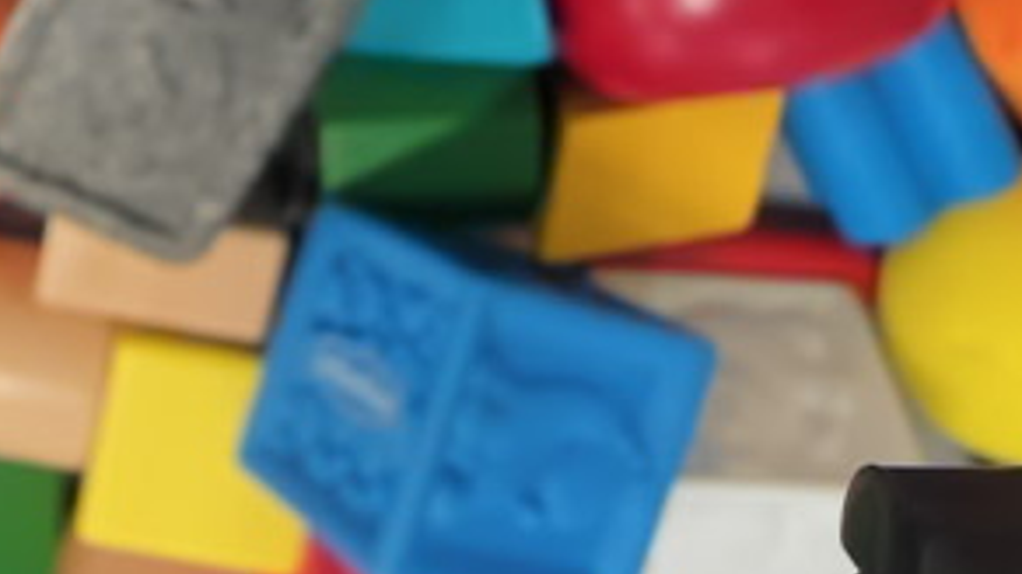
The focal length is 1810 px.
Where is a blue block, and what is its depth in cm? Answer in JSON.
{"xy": [474, 421], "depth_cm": 29.4}
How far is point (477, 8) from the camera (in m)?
0.309
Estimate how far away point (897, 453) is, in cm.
33.2
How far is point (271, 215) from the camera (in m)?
0.345
